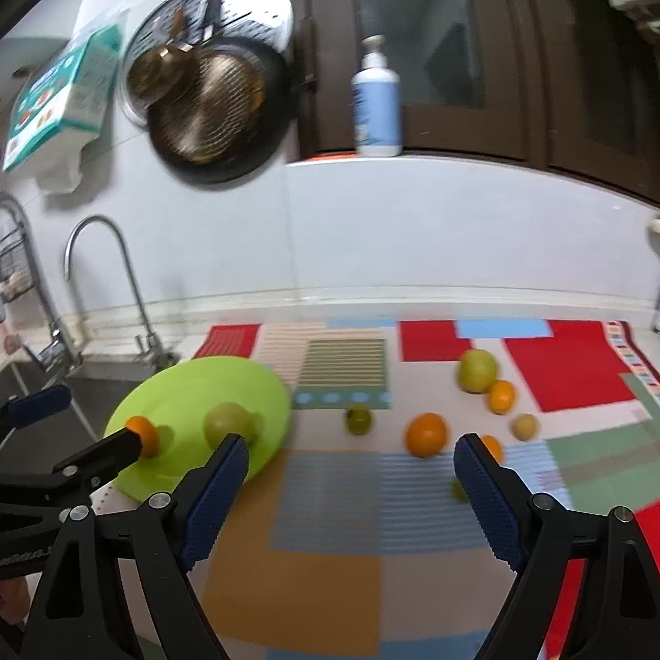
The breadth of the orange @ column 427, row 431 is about 39 mm.
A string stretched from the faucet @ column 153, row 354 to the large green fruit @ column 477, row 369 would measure 448 mm.
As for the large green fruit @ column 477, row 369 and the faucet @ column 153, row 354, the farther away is the faucet.
